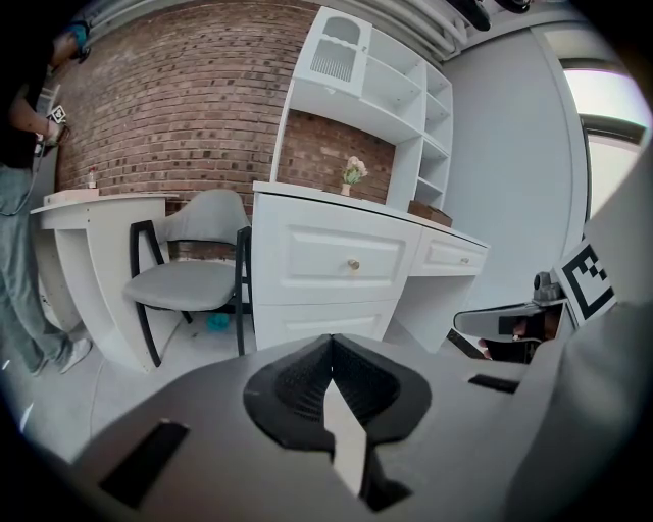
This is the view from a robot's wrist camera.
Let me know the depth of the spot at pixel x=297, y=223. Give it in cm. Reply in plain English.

The spot at pixel x=297, y=223 sits 26.8 centimetres from the camera.

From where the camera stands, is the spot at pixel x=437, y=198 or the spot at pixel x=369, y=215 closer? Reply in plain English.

From the camera's viewpoint, the closer of the spot at pixel x=437, y=198 and the spot at pixel x=369, y=215 is the spot at pixel x=369, y=215.

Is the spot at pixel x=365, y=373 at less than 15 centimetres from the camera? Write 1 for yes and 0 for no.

1

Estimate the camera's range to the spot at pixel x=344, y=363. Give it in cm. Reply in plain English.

The camera sees the spot at pixel x=344, y=363 at a depth of 8.9 centimetres.

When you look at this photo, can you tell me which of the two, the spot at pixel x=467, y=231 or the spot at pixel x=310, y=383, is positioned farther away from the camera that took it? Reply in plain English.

From the camera's viewpoint, the farther of the spot at pixel x=467, y=231 and the spot at pixel x=310, y=383 is the spot at pixel x=467, y=231.

